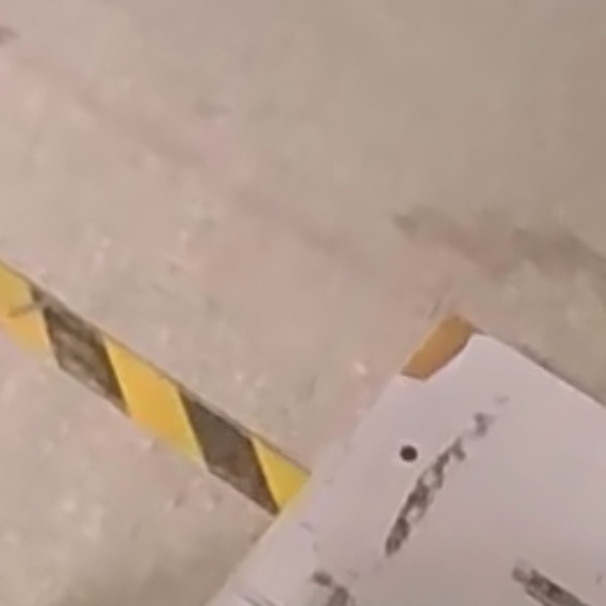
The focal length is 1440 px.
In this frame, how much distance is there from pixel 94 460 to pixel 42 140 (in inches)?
16.64

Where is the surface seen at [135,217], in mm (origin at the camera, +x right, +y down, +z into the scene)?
(-190, -99, 1676)

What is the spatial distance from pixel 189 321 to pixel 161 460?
0.16m

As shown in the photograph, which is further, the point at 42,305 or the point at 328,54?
the point at 328,54

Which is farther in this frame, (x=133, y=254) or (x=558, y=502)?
(x=133, y=254)

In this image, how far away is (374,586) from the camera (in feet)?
2.05

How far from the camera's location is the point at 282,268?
1633 millimetres

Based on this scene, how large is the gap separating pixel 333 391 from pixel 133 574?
0.904 ft

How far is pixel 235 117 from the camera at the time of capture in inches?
69.39

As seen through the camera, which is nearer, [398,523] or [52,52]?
[398,523]

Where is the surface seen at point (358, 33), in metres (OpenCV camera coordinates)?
(0.079, -0.384, 2.046)

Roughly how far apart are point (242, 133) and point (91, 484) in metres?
0.48

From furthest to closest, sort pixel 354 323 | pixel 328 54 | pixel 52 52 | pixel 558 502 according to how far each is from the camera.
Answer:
1. pixel 328 54
2. pixel 52 52
3. pixel 354 323
4. pixel 558 502

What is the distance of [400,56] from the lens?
202.0 cm

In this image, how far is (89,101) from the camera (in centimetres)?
176.5

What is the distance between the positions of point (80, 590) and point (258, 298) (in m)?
0.37

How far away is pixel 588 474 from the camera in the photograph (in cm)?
64.5

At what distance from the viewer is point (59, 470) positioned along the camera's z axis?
1.50 metres

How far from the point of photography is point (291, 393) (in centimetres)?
154.7

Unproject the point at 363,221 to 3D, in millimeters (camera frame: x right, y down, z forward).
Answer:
(69, -93, 1658)

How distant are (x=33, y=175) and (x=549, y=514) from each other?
115.4cm

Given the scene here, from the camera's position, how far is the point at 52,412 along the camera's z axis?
5.002 ft

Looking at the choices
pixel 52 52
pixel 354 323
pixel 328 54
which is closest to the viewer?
pixel 354 323
